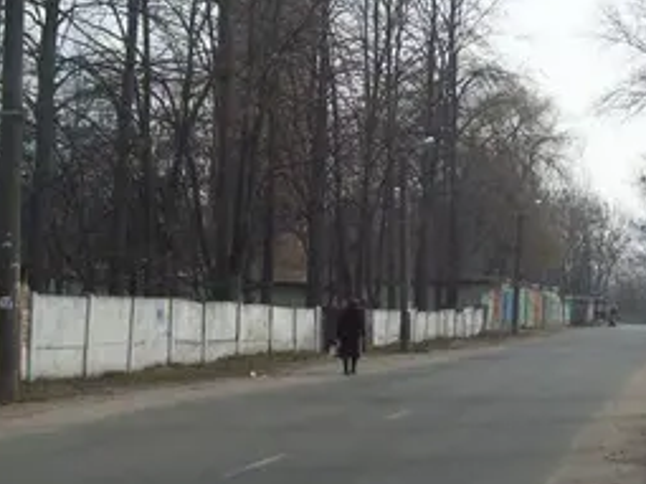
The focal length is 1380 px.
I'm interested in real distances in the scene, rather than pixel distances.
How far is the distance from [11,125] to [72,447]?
7.37 metres

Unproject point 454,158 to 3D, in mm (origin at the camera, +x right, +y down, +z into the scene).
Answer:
(6244, -3967, 65339)

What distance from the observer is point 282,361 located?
3854cm

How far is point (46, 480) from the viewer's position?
1296 cm

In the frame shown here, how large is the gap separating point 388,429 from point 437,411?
312 cm

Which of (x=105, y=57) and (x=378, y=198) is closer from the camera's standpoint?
(x=105, y=57)

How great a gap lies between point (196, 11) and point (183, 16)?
145cm

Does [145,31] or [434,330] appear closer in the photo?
[145,31]

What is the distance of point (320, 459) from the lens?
15085mm

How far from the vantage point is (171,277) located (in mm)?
44551

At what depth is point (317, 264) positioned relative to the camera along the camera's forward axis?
1988 inches

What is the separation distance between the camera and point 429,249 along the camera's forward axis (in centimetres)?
7108

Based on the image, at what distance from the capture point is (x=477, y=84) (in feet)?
201

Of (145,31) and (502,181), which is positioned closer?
(145,31)

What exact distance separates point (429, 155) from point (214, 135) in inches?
639

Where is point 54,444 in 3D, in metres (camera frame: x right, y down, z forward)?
(-2.99, 2.27, 15.96)

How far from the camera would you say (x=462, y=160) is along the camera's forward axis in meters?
70.5

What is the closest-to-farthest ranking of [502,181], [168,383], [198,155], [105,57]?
[168,383] → [105,57] → [198,155] → [502,181]

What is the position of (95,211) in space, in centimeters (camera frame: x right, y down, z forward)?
(-931, -126, 5823)

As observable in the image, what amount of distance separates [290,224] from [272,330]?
75.0 ft

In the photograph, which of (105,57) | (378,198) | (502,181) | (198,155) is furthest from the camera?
(502,181)

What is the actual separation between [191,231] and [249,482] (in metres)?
40.1

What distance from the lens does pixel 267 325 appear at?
134 feet
